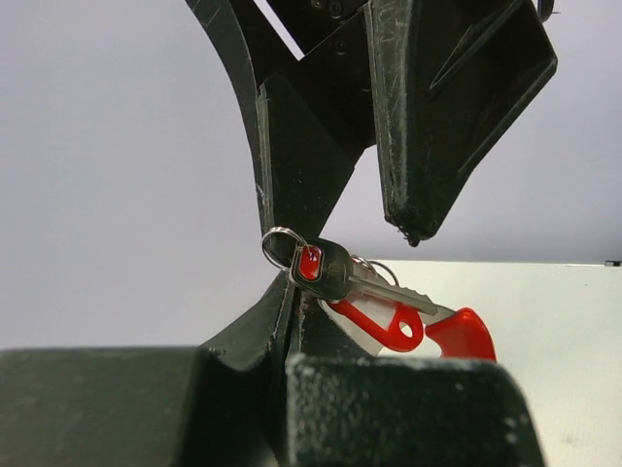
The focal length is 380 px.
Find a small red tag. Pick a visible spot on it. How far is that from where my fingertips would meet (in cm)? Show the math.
Where the fingertips would meet: at (296, 282), depth: about 14.9 cm
Small red tag: at (312, 253), depth: about 13.5 cm
Forward = object depth - fingertip depth = 13.5 - 14.9 = -1.4 cm
Right of the fingertips: about 0.6 cm
Down from the fingertips: about -1.2 cm
Total distance = sqrt(forward^2 + right^2 + down^2) = sqrt((-1.4)^2 + 0.6^2 + (-1.2)^2) = 1.9 cm
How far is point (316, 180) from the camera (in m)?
0.15
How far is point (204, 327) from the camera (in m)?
0.83
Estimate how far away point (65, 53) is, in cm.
64.1
